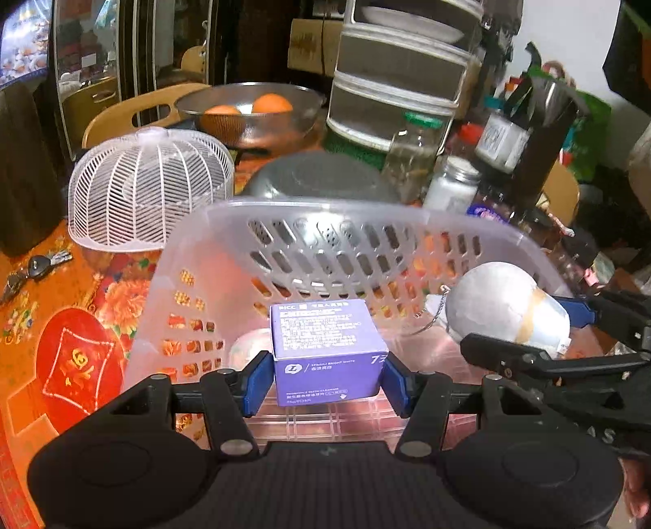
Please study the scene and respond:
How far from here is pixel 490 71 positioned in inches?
26.20

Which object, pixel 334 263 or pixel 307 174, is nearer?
pixel 334 263

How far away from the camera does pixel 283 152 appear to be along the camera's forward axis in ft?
1.75

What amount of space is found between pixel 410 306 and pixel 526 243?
125mm

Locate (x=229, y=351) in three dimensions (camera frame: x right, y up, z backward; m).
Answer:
(-0.084, -0.055, -0.253)

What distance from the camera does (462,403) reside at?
9.1 cm

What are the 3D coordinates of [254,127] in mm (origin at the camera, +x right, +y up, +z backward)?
(-124, 282, -469)

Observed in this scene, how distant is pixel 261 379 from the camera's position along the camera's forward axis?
116 mm

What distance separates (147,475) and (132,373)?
0.08 meters

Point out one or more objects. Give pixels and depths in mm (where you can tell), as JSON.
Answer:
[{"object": "clear basket", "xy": [390, 228]}, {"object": "purple box", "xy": [327, 352], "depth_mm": 129}]

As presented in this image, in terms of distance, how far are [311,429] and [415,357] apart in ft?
0.39

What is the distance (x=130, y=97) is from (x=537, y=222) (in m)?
1.10

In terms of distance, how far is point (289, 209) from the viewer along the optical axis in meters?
0.20

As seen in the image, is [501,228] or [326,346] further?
[501,228]

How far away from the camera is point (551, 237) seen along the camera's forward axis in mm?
326

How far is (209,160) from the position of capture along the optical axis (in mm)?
288

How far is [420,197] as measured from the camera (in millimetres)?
466

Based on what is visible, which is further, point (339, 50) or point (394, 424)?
point (339, 50)
